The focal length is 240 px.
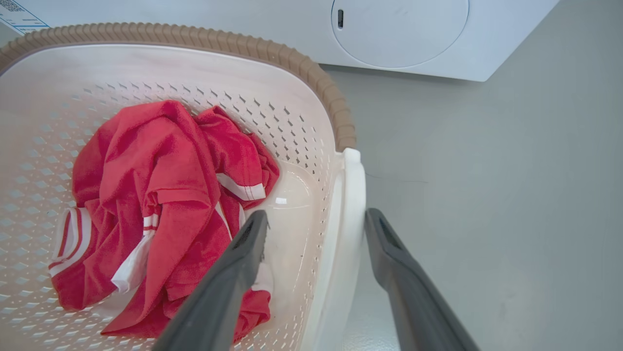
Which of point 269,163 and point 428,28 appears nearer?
point 428,28

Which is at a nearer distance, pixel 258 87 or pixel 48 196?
pixel 258 87

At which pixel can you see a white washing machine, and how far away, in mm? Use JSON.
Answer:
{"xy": [399, 29], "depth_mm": 166}

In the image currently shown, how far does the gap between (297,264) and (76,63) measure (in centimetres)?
23.6

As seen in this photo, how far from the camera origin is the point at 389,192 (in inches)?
9.57

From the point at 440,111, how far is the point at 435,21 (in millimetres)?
118

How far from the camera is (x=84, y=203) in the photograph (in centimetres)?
20.7

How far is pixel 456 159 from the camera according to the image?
0.790 feet

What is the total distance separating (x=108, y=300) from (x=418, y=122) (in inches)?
13.33

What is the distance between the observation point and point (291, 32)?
19.1 centimetres

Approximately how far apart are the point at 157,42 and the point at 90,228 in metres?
0.18

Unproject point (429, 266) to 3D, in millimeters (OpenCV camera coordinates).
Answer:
(113, 87, 226)

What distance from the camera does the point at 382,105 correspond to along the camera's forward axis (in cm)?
25.8

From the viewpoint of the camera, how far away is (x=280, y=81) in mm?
134

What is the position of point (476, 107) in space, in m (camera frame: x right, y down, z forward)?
(0.175, -0.073, 0.245)

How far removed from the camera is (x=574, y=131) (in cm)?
23.0

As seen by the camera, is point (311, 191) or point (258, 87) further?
point (311, 191)

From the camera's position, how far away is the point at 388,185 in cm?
24.4
